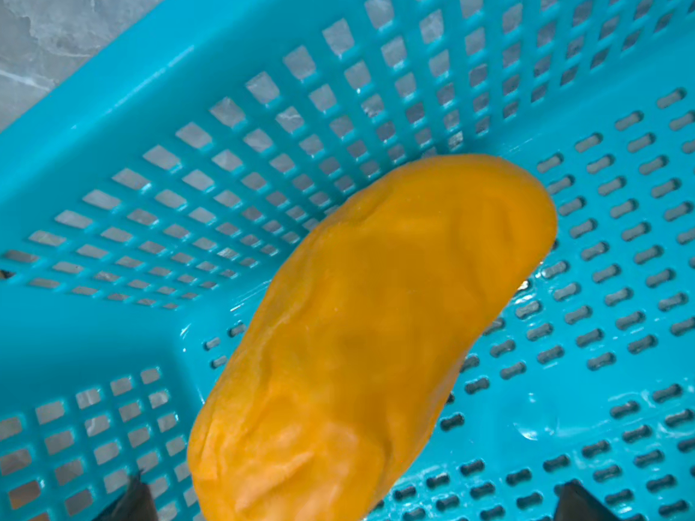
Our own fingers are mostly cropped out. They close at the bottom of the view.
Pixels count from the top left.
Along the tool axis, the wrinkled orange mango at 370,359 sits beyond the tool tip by three centimetres.
